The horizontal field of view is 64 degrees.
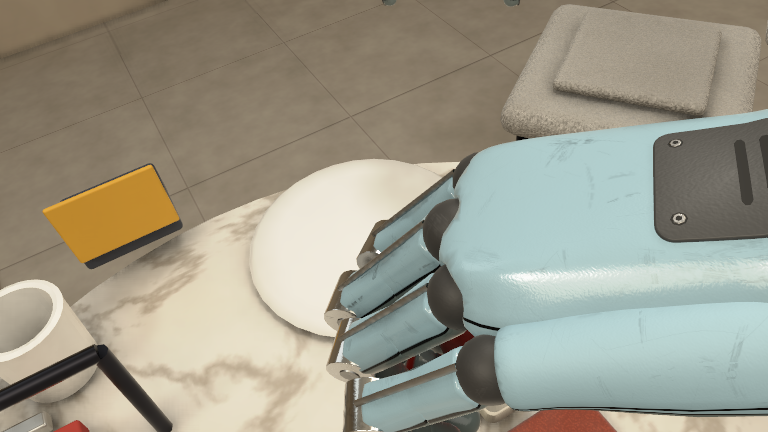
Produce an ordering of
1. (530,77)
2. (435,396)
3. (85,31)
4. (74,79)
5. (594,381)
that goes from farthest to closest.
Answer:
(85,31) → (74,79) → (530,77) → (435,396) → (594,381)

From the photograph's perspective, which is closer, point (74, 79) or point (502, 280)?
point (502, 280)

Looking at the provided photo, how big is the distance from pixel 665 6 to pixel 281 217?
7.273ft

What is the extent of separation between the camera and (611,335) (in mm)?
130

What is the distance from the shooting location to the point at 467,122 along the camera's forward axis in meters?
2.07

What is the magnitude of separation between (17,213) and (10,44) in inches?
42.61

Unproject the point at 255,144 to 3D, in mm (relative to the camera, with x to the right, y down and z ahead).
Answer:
(-440, -245, 2113)

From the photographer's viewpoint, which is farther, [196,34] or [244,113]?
[196,34]

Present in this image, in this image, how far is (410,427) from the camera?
0.539 ft

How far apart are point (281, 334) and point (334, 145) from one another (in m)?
1.44

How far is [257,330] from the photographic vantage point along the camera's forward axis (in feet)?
2.25

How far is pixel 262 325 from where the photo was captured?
2.261 feet

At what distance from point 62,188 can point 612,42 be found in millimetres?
1753

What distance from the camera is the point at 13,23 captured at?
8.627 ft

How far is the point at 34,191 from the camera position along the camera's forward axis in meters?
2.07

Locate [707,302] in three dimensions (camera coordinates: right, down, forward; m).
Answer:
(0.066, 0.018, 0.127)

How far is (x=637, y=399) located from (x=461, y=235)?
5.7 cm

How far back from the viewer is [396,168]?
0.81 metres

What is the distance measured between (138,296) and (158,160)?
1483 millimetres

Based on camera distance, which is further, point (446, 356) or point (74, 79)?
point (74, 79)

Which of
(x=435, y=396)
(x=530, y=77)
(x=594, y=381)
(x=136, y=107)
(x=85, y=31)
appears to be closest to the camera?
(x=594, y=381)

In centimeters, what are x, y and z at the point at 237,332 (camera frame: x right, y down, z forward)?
(-16.3, 13.0, 68.6)

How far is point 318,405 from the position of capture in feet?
2.03
